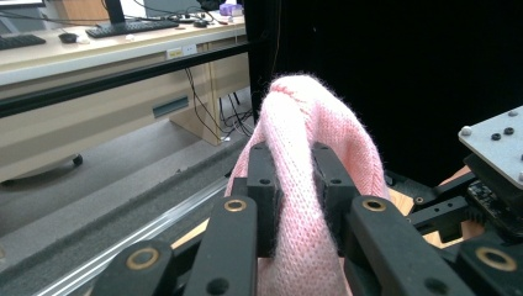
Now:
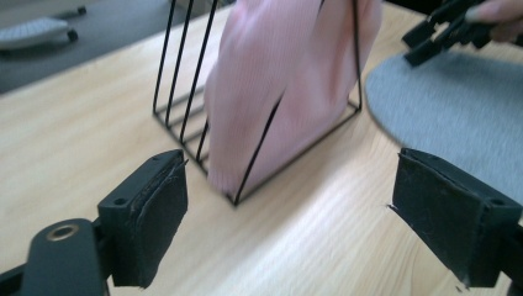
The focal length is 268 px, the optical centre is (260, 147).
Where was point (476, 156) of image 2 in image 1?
out of view
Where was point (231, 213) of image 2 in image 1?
out of view
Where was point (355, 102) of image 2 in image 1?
out of view
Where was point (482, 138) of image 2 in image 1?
out of view
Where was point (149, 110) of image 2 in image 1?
out of view
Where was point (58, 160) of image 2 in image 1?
out of view
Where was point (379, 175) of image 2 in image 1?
out of view
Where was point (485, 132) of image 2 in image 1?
out of view
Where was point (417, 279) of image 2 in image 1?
out of view
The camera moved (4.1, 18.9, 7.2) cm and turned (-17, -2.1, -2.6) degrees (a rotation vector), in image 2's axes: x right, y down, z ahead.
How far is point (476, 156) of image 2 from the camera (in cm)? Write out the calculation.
Same point in image 1: out of view, so can't triangulate
Depth: about 27.2 cm
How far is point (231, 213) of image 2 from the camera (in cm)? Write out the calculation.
Same point in image 1: out of view, so can't triangulate
Depth: about 23.5 cm
